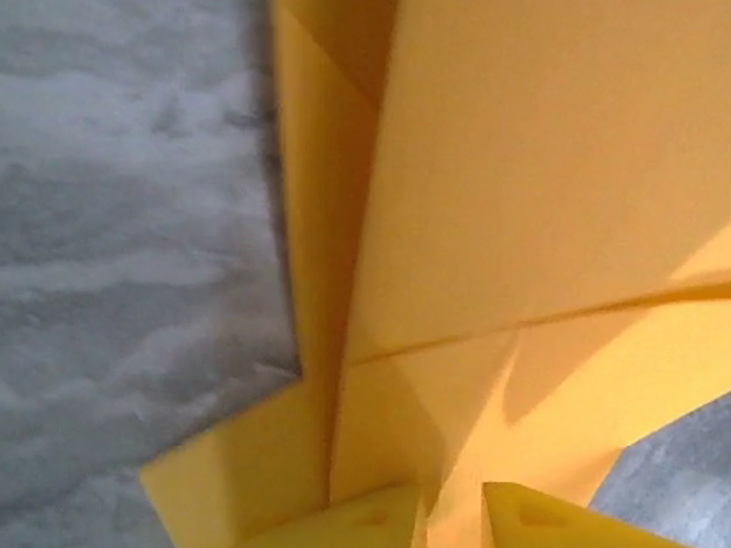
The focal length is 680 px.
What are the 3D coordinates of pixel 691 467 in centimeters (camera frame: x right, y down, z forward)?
(8.0, 4.7, 15.9)

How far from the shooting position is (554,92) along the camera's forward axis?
0.258ft

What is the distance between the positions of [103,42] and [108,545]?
4.8 cm

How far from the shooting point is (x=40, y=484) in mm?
65

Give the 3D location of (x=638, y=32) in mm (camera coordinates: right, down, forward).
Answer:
(35, -31, 83)

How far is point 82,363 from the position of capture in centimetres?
6.4

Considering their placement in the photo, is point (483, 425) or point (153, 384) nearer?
point (153, 384)

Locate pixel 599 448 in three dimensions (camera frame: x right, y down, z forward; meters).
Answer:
(0.043, 0.032, 0.121)

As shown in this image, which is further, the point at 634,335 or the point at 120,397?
the point at 634,335

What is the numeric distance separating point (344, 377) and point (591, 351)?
1.79 inches

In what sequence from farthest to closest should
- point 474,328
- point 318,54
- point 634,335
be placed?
point 634,335 > point 474,328 > point 318,54

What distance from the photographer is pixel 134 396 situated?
6.8 centimetres

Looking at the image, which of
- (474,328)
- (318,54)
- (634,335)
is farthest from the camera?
(634,335)

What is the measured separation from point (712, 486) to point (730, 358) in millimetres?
53

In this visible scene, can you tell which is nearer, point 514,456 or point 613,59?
point 613,59

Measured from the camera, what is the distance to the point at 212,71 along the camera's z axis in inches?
2.46

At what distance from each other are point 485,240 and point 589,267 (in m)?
0.023

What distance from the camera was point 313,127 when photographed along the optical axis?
6.8cm

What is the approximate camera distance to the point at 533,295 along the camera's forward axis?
90 mm

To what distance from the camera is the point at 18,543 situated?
0.065 metres

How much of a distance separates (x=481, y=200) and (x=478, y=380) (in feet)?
0.085

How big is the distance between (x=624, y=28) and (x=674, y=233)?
0.126 ft

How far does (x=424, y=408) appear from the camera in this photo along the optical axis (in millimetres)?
86
